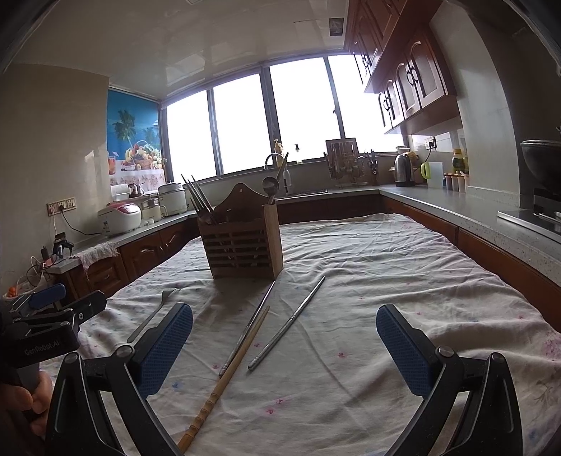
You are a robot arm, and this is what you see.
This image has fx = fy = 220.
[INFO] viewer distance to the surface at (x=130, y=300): 15 inches.
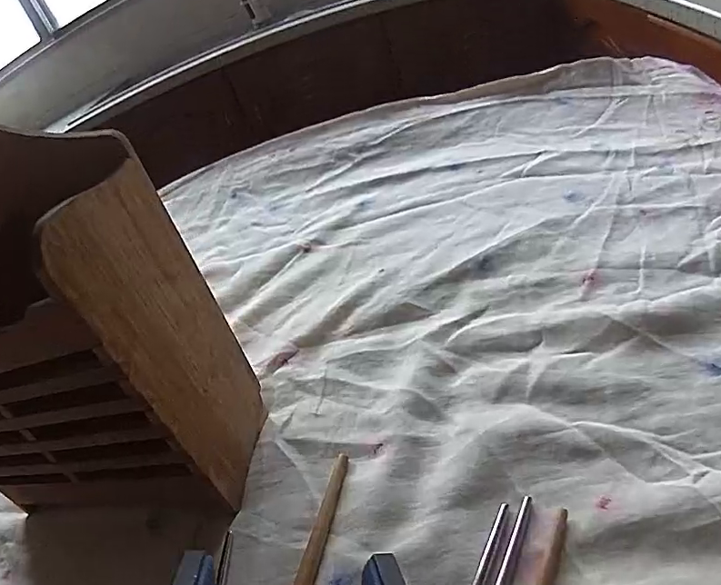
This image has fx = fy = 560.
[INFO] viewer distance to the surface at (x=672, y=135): 14 inches.
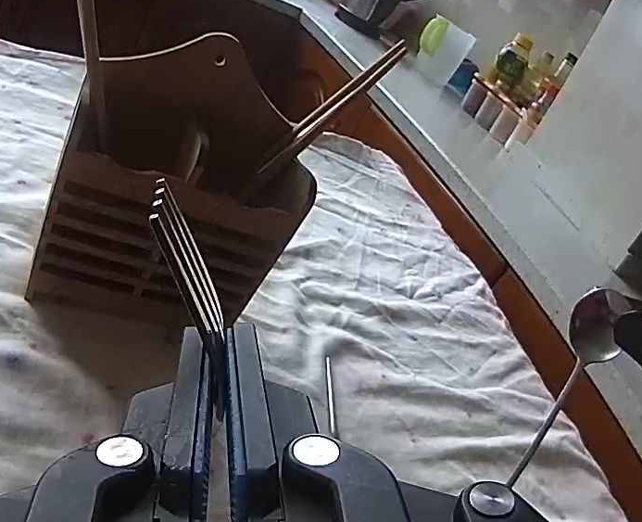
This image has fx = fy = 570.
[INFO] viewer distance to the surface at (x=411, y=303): 23 inches.
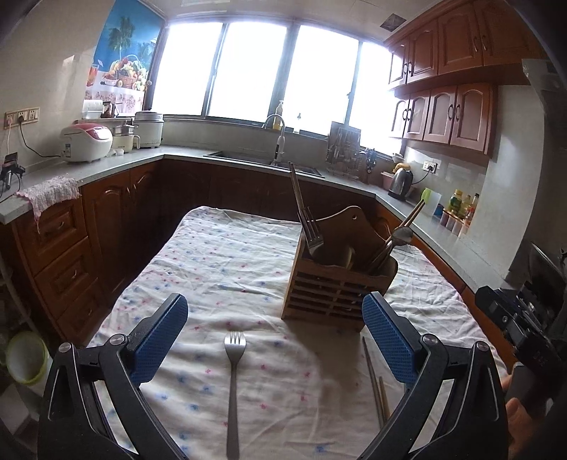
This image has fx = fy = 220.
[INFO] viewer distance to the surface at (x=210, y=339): 10 inches.
